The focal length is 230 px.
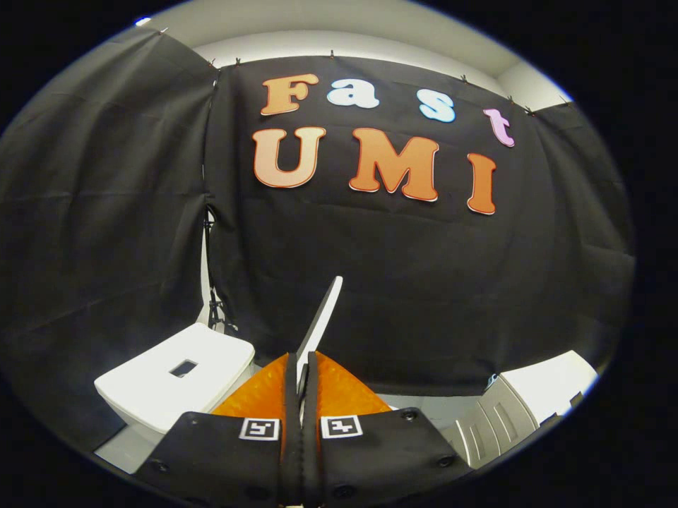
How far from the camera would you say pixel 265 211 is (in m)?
1.057

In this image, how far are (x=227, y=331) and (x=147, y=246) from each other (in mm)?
940

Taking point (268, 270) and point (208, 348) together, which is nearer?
point (208, 348)

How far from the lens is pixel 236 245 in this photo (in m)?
1.156

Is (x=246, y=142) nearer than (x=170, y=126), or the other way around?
(x=170, y=126)

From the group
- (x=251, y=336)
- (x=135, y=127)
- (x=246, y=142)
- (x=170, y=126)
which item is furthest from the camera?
(x=251, y=336)

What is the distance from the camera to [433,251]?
947 mm

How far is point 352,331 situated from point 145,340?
1.034 meters

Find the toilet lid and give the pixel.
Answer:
(321, 317)

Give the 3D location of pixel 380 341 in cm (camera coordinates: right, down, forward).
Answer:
(22.8, 51.2, 108.0)

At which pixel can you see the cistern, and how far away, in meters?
(174,377), 0.336 meters

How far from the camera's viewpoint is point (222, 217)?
1085 millimetres

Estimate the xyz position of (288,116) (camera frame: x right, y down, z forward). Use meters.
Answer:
(-0.210, -0.772, 0.894)

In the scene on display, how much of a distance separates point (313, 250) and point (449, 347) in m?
0.948

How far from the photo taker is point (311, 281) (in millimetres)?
1073

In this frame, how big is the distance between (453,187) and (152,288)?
1.445m

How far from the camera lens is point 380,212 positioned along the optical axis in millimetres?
949

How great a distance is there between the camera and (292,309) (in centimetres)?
113.8

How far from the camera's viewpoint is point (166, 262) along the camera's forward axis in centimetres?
83.6
